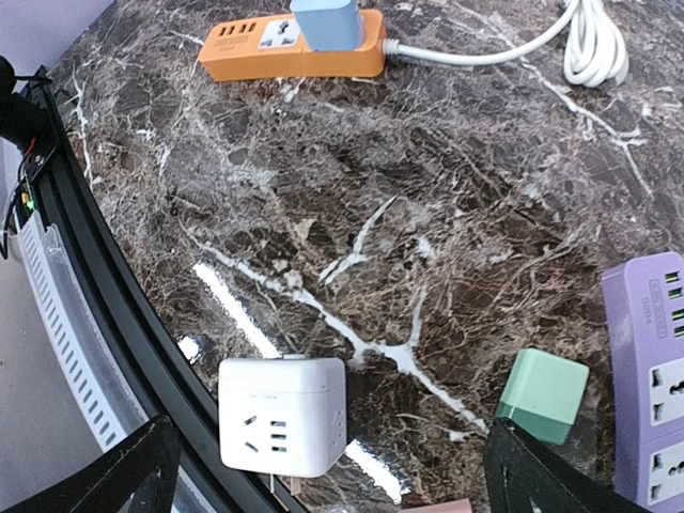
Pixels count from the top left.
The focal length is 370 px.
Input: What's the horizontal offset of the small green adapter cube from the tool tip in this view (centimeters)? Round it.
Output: Right: 11 cm
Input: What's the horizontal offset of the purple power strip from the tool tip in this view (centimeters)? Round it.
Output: Right: 17 cm
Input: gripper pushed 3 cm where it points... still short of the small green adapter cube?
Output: Yes
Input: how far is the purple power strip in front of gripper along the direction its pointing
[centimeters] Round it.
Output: Around 7 cm
